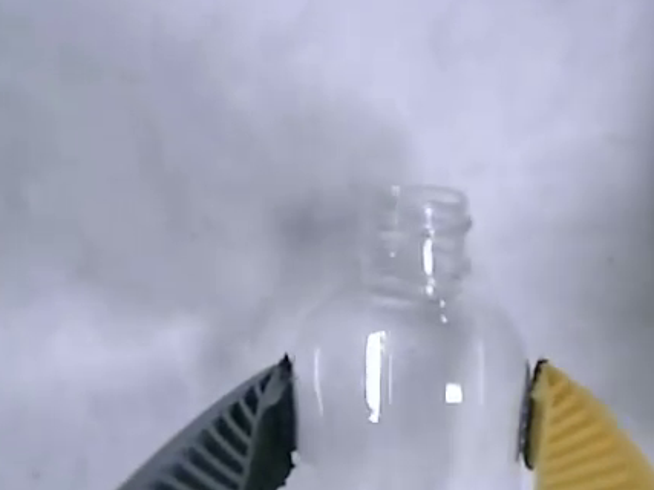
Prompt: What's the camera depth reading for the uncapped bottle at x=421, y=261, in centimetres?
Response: 12.5 centimeters.

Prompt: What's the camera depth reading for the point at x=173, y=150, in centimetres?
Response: 13.0 centimeters.

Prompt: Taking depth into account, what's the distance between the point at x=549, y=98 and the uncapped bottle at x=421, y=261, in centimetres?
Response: 3.7 centimeters.

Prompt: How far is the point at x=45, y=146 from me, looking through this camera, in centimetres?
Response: 13.2 centimeters.

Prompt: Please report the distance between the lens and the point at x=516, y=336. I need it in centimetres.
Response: 13.2 centimeters.

